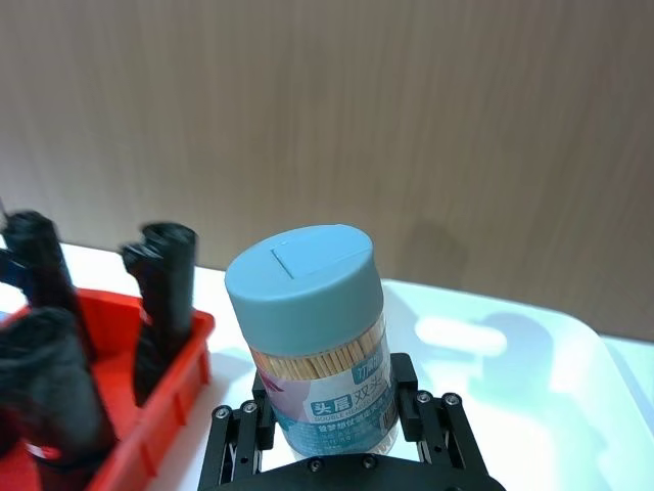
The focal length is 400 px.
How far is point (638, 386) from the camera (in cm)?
43.7
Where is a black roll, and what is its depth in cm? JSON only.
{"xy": [161, 261], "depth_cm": 30.9}
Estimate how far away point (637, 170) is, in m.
0.40
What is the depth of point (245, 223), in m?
0.52
